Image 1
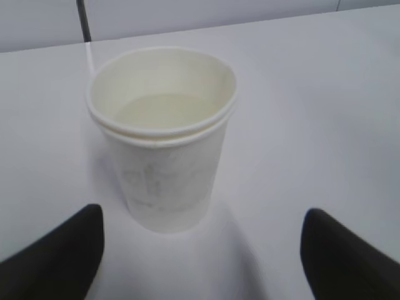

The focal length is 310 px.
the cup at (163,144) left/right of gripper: Left.
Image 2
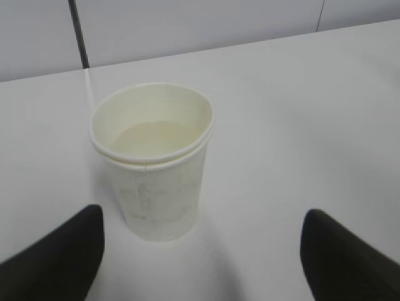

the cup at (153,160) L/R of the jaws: Left.
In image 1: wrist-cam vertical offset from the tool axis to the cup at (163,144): Up 3.1 cm.
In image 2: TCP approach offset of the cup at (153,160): 2.6 cm.
